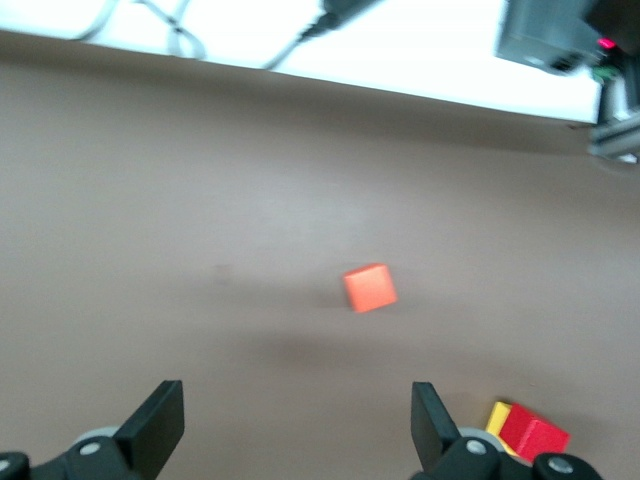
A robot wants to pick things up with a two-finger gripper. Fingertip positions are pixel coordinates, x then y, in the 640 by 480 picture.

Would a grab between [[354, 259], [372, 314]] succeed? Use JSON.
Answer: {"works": true}

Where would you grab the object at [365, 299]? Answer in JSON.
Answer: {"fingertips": [[339, 294], [392, 277]]}

